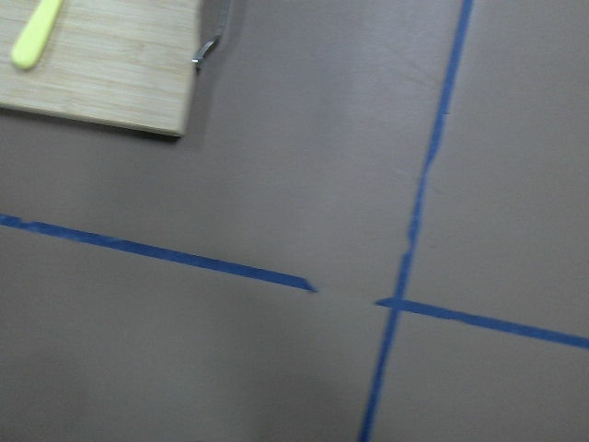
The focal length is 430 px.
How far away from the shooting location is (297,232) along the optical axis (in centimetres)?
38.6

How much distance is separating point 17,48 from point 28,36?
0.014 m

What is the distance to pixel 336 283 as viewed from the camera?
38.6 centimetres

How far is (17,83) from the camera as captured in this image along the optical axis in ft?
1.205

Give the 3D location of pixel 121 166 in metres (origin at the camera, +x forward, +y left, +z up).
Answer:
(0.384, 0.157, 0.048)

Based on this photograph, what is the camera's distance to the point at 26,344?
37.9 cm

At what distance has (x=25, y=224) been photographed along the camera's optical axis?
14.98 inches

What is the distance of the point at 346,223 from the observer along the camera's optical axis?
38.7cm

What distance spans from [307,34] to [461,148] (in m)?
0.175

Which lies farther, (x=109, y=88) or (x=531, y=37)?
(x=531, y=37)

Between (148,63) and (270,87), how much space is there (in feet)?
0.353

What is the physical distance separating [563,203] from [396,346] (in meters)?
0.203

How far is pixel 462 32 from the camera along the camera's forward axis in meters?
0.393

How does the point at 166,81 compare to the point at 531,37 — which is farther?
the point at 531,37

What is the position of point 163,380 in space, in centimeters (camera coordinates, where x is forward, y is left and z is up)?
(38.1, 11.9, -14.4)

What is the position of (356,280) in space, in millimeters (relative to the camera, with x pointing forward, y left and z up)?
(386, -55, -55)

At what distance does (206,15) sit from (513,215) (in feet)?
1.097

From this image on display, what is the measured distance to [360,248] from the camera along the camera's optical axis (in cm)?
38.7

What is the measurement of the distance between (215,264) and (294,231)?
0.077m

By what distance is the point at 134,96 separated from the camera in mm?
369
